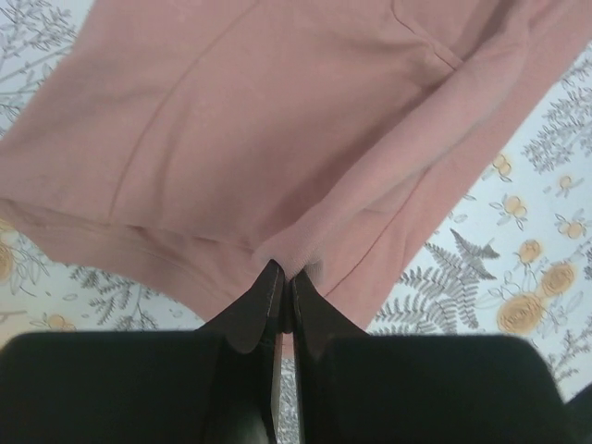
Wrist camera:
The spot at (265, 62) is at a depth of 8.6 in.
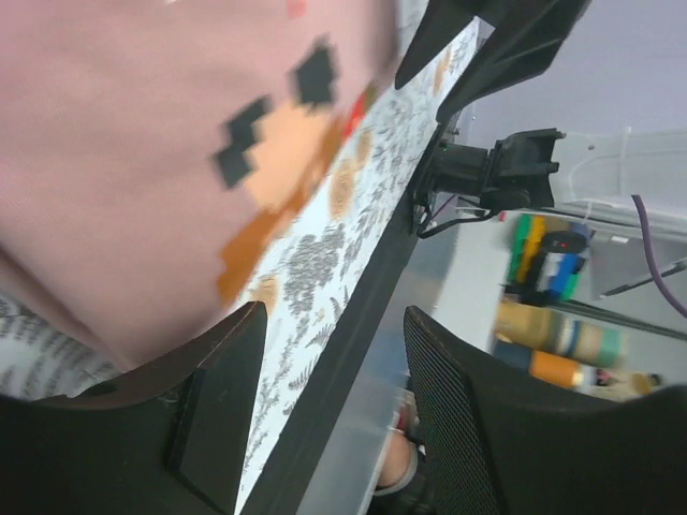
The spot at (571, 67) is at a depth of 25.9 in.
